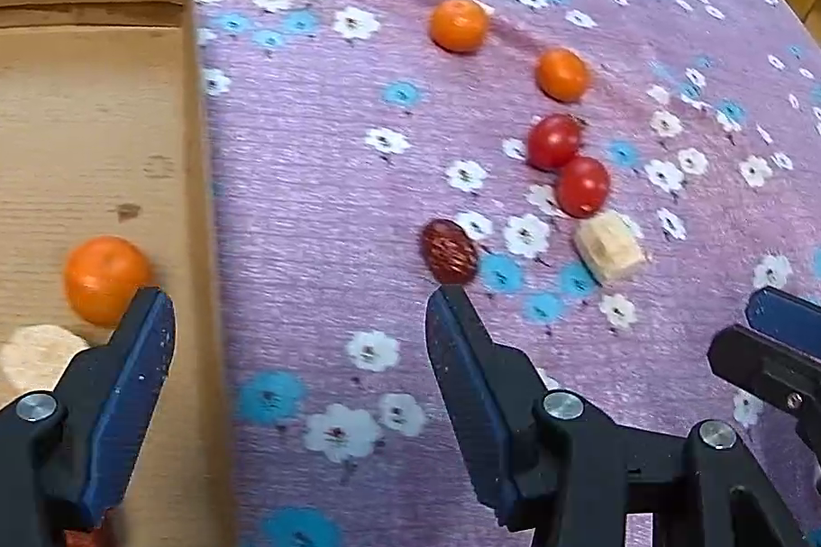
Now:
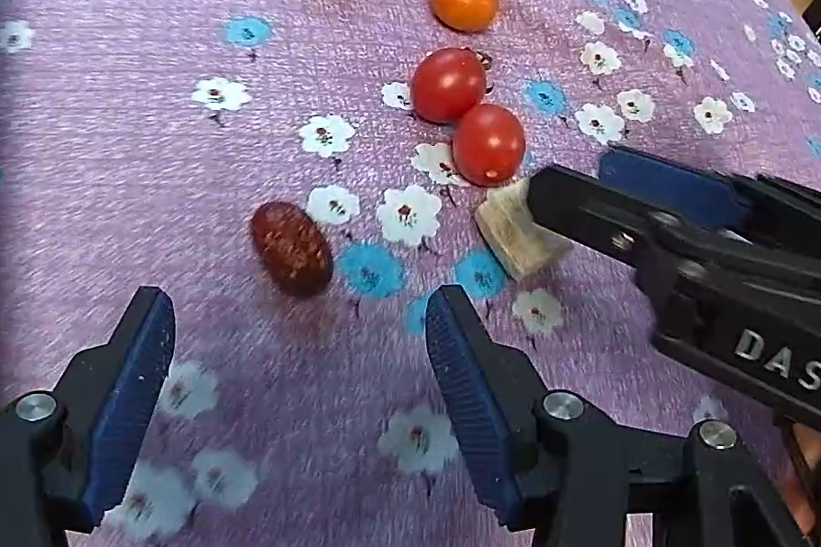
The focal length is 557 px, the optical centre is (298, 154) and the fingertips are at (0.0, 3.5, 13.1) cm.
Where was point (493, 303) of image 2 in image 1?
[587, 301]
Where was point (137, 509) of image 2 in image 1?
[334, 439]
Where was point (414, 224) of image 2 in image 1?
[530, 243]
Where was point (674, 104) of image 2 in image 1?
[723, 161]
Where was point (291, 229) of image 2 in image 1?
[454, 238]
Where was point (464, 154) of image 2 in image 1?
[566, 194]
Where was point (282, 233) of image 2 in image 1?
[448, 241]
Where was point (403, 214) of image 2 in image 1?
[522, 235]
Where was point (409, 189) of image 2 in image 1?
[526, 217]
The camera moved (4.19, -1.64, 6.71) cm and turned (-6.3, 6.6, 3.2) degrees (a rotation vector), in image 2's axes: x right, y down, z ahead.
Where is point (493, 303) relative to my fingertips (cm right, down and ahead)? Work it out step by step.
Match in image 1: (587, 301)
Lens distortion: too large to triangulate
Depth by eye ≈ 18.3 cm
Right of the camera ≈ 6.9 cm
Down from the camera ≈ 5.3 cm
Offset = (right, down, depth) − fingertips = (6.9, 5.3, 18.3) − (0.0, 3.5, 13.1) = (6.9, 1.8, 5.2) cm
Would closing now pinch that exact spot? no
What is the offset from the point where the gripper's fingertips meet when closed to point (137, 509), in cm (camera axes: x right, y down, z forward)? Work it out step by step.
Match in image 1: (334, 439)
Lens distortion: too large to triangulate
Depth by eye ≈ 12.7 cm
Right of the camera ≈ -4.5 cm
Down from the camera ≈ 9.9 cm
Offset = (right, down, depth) − fingertips = (-4.5, 9.9, 12.7) − (0.0, 3.5, 13.1) = (-4.5, 6.4, -0.4) cm
Would closing now pinch that exact spot? no
